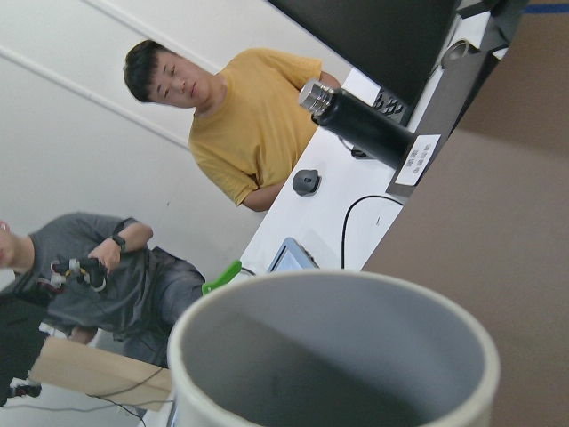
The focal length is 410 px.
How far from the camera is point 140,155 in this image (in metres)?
2.245

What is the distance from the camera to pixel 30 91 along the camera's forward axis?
78.90 inches

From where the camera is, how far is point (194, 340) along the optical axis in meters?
0.126

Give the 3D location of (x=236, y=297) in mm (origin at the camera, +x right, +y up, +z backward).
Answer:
(-17, -29, -142)

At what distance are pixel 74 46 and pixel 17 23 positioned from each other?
250 mm

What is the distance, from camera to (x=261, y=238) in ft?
3.854

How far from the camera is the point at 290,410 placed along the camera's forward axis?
155 mm

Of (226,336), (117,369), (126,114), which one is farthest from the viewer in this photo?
(126,114)

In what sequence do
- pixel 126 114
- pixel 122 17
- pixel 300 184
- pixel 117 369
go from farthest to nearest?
pixel 126 114
pixel 122 17
pixel 117 369
pixel 300 184

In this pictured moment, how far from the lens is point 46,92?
6.651 feet

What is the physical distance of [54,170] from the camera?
214.6cm

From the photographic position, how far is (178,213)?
94.27 inches

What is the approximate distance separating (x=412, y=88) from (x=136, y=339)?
143.7 centimetres

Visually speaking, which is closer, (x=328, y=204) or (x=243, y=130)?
(x=328, y=204)

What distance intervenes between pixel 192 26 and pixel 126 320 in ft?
4.880

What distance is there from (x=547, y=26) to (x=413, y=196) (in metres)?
0.225

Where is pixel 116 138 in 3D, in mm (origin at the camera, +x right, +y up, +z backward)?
(-900, 392, -2184)

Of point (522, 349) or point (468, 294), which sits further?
point (468, 294)

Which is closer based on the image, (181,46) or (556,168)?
(556,168)

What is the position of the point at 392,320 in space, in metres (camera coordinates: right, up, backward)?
(0.037, -0.038, -0.143)

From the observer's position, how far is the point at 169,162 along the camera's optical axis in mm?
2299

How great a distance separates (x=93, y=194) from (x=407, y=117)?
6.366ft

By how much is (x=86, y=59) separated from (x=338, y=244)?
1.827m
